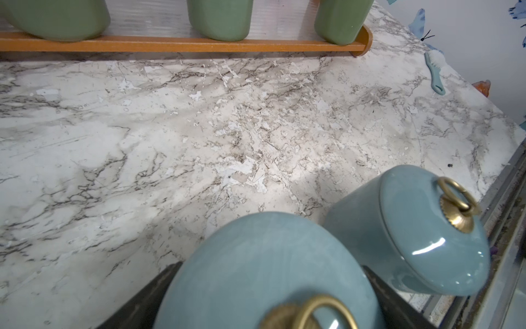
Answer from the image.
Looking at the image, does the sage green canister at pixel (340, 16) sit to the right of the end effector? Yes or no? yes
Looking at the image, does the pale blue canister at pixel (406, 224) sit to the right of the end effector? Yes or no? yes
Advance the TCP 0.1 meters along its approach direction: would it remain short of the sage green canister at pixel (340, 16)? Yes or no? yes
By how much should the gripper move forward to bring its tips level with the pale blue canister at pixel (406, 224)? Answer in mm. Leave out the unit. 16
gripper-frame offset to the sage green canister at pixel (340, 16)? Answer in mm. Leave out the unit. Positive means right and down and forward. [107, -149, 262]
